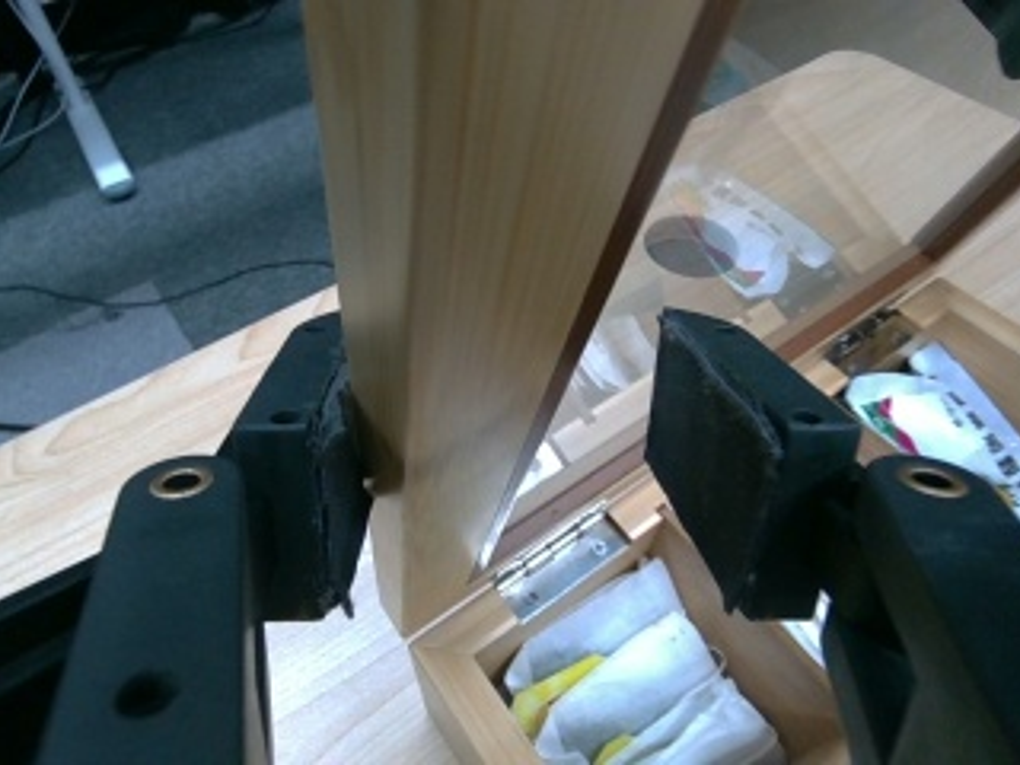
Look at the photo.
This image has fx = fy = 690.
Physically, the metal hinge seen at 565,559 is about four centimetres in length.
